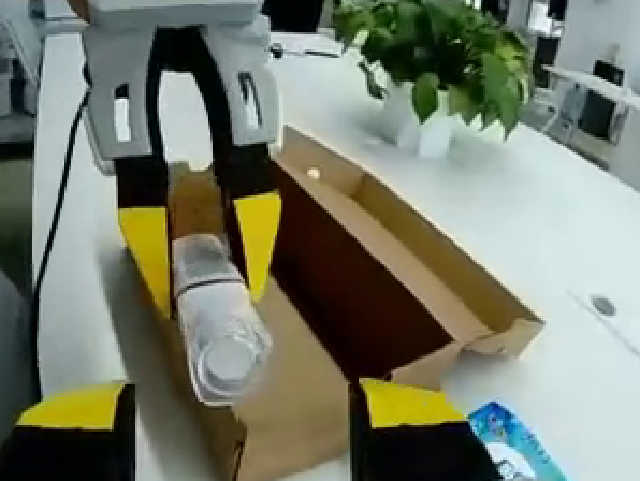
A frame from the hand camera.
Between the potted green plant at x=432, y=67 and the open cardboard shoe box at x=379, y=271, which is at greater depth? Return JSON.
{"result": "potted green plant"}

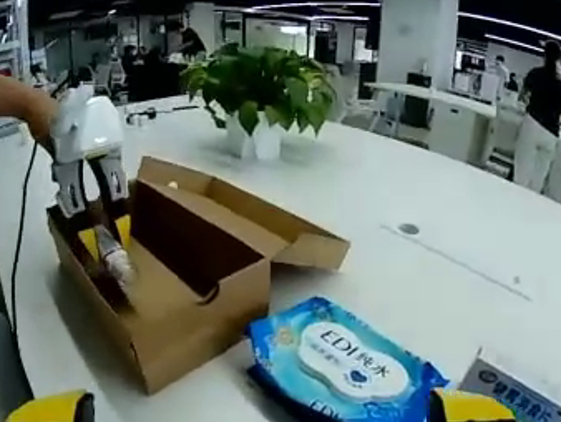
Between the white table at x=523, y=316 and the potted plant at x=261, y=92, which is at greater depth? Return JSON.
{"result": "potted plant"}

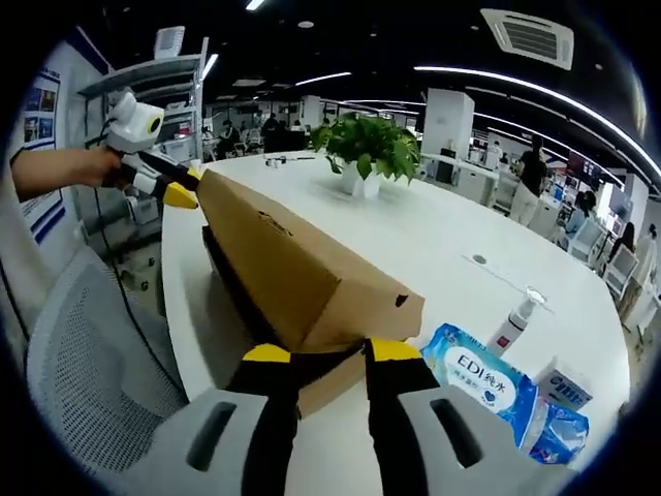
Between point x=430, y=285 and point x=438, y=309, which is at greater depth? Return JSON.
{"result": "point x=430, y=285"}

